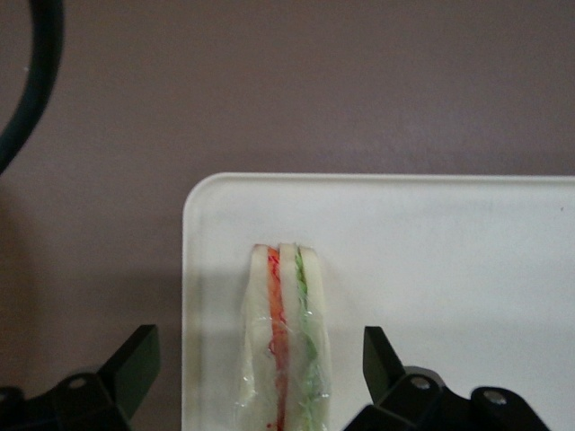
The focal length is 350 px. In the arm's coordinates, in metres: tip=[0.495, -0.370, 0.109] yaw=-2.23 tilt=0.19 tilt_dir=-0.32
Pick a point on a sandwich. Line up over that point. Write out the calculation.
Sandwich: at (283, 338)
Where the gripper would land: (278, 299)
Error right in the picture ≈ 0.004 m
Error up in the picture ≈ -0.023 m
Picture right, in the arm's axes = (cos(yaw), sin(yaw)) = (cos(-2.23), sin(-2.23)) = (-0.612, -0.790)
Picture up, in the arm's axes = (-sin(yaw), cos(yaw)) = (0.790, -0.612)
Move = error right × picture right + error up × picture up = 0.004 × (-0.612, -0.790) + (-0.023) × (0.790, -0.612) = (-0.021, 0.011) m
Target = tip + move = (0.495, -0.370) + (-0.021, 0.011) = (0.474, -0.359) m
Length of the move = √((-0.021)² + 0.011²) = 0.024 m
Lined up already (within 0.02 m)? 0.024 ≥ 0.02, so no
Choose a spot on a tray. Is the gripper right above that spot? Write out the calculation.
Tray: at (449, 268)
Where the gripper would land: (278, 299)
Error right in the picture ≈ 0.126 m
Error up in the picture ≈ 0.015 m
Picture right, in the arm's axes = (cos(yaw), sin(yaw)) = (cos(-2.23), sin(-2.23)) = (-0.612, -0.790)
Picture up, in the arm's axes = (-sin(yaw), cos(yaw)) = (0.790, -0.612)
Move = error right × picture right + error up × picture up = 0.126 × (-0.612, -0.790) + 0.015 × (0.790, -0.612) = (-0.065, -0.109) m
Target = tip + move = (0.495, -0.370) + (-0.065, -0.109) = (0.430, -0.479) m
Length of the move = √((-0.065)² + (-0.109)²) = 0.127 m
Lined up (within 0.02 m)? 0.127 ≥ 0.02, so no
